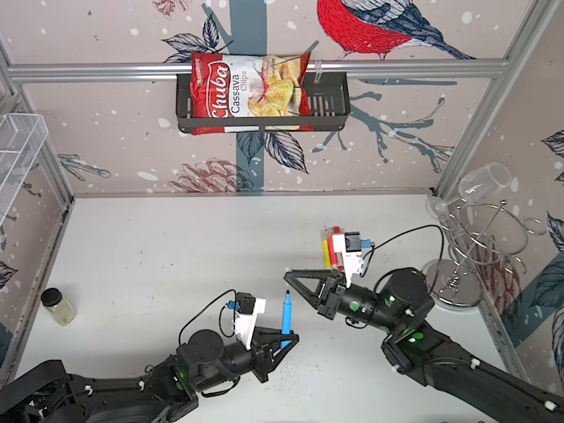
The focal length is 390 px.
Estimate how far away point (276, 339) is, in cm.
69.6
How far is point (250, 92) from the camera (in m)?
0.90
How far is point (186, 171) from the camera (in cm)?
121.7
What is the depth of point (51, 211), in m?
1.23
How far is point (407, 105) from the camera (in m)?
1.05
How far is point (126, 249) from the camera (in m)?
1.11
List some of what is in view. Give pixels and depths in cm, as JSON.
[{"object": "clear wine glass", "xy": [490, 178], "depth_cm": 81.7}, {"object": "red cassava chips bag", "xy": [231, 93], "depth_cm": 89.9}, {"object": "small glass spice jar", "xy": [62, 310], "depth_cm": 91.8}, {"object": "chrome glass holder stand", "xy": [487, 239], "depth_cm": 103.2}]
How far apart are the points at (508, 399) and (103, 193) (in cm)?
114.0
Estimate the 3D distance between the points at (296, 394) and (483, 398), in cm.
41.2
